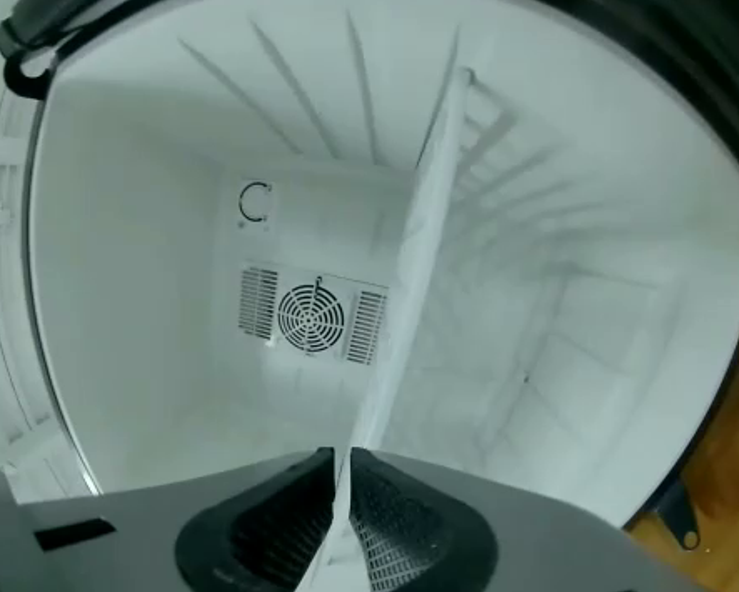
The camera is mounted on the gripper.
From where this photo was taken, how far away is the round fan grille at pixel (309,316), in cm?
approximately 28.6cm
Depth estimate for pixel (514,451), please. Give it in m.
approximately 0.222m
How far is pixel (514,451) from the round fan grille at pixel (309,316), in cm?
approximately 27.4cm
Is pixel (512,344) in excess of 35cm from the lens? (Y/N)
N
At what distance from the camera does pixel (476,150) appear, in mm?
approximately 163mm
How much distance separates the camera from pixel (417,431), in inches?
approximately 11.7in
